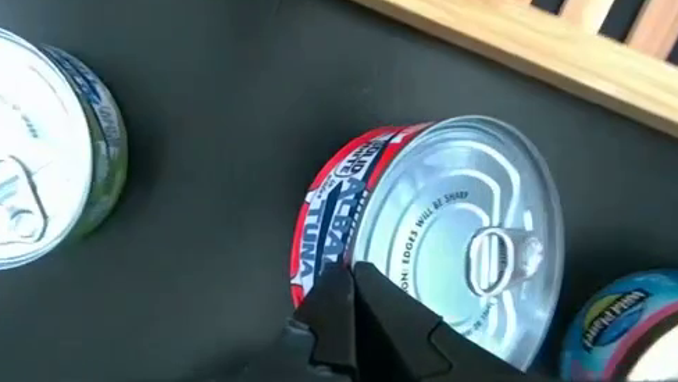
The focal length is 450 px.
Quick one: depth of point x=662, y=86? A rough figure will do. ~172 millimetres
Quick one: depth of the red-labelled tin located at x=443, y=260? A rough figure will do. ~132 millimetres
Quick one: depth of point x=564, y=342? A rough figure will do. ~199 millimetres
